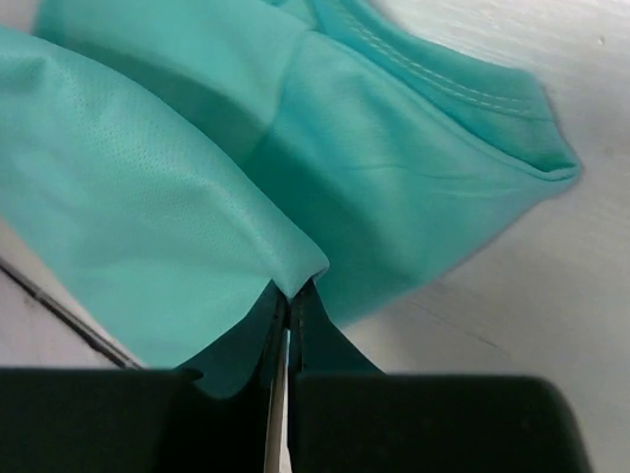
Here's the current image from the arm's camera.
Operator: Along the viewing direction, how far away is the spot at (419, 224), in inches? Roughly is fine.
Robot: ~7 inches
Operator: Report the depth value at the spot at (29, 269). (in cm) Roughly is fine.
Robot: ~34 centimeters
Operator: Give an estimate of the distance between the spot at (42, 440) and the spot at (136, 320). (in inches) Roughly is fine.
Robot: ~8 inches
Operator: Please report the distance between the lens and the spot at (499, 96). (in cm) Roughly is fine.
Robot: ~14 centimeters
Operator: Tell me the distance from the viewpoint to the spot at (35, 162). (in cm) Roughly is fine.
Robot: ~19 centimeters
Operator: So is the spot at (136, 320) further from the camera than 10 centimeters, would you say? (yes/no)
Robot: yes
